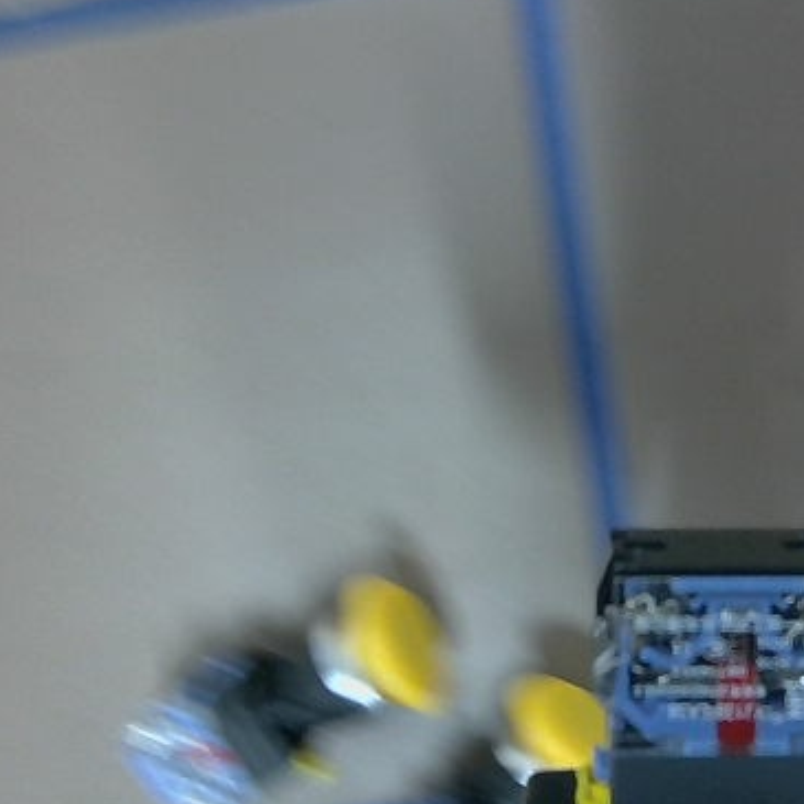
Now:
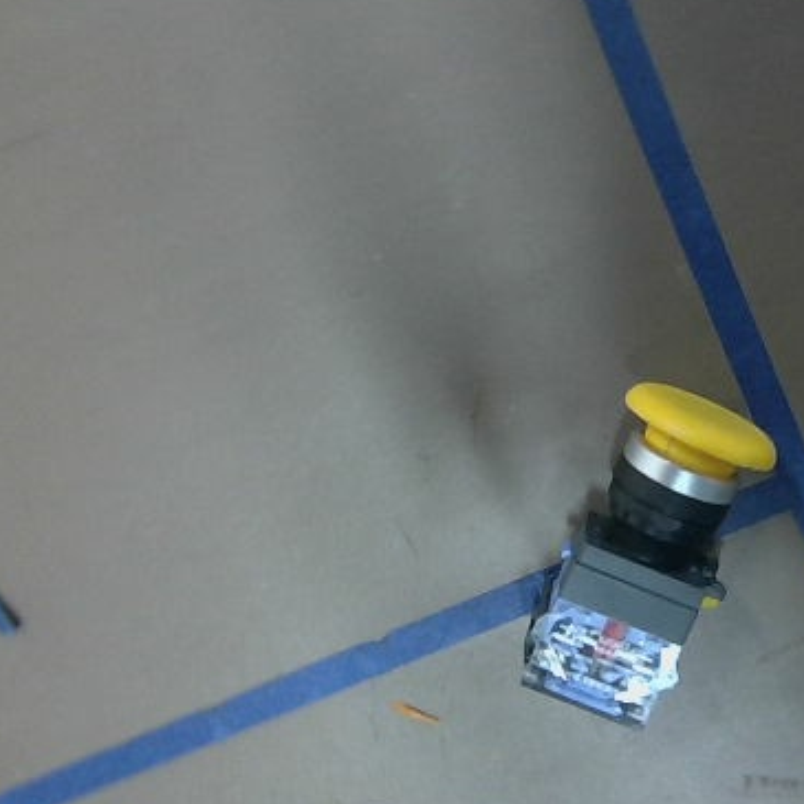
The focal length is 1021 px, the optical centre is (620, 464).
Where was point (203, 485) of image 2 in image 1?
[124, 671]
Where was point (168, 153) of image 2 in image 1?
[156, 389]
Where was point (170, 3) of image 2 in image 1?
[187, 265]
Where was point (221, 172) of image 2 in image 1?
[200, 415]
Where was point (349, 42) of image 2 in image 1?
[340, 334]
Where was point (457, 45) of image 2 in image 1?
[435, 357]
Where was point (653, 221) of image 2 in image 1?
[572, 536]
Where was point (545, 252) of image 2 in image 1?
[473, 541]
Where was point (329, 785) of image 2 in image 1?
out of view
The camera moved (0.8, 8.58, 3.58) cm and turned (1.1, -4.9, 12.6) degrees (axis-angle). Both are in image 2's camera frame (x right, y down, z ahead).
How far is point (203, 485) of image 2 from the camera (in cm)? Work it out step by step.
Same point in image 1: (124, 671)
Lens distortion: small
Without the rotation = (124, 671) rotated by (-1.1, 4.9, -12.6) degrees = (282, 775)
Parallax in y = 775 - 485 = 290 px
Pixels from centre = 775 - 464 = 311 px
Depth = (focal length · move down - pixels from centre · move ahead) / parallax = (1021 · 8.58 - 311 · 3.58) / 290 = (8760.18 - 1113.38) / 290 = 7646.8 / 290 = 26.4 cm
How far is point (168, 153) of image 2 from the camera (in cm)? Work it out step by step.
Same point in image 1: (156, 389)
Lens distortion: small
Without the rotation = (156, 389) rotated by (-1.1, 4.9, -12.6) degrees = (254, 501)
Parallax in y = 501 - 153 = 348 px
Pixels from centre = 501 - 464 = 37 px
Depth = (focal length · move down - pixels from centre · move ahead) / parallax = (1021 · 8.58 - 37 · 3.58) / 348 = (8760.18 - 132.46) / 348 = 8627.72 / 348 = 24.8 cm
